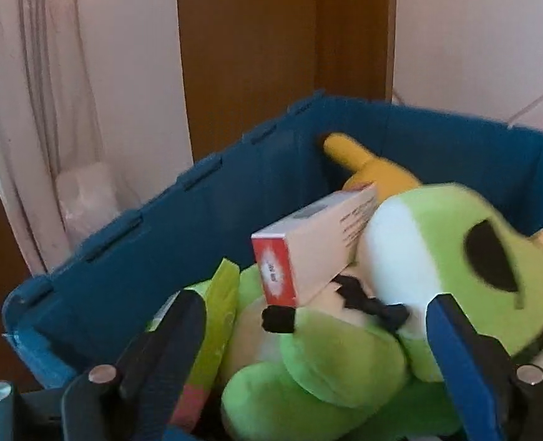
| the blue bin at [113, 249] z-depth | 11.1 in |
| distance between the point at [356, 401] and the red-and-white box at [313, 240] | 3.4 in |
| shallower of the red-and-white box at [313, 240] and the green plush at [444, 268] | The green plush |
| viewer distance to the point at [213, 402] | 7.4 in |
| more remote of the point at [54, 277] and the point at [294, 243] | The point at [54, 277] |
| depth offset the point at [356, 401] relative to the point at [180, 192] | -7.3 in |
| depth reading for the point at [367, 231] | 8.1 in |
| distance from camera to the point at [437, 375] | 6.5 in |
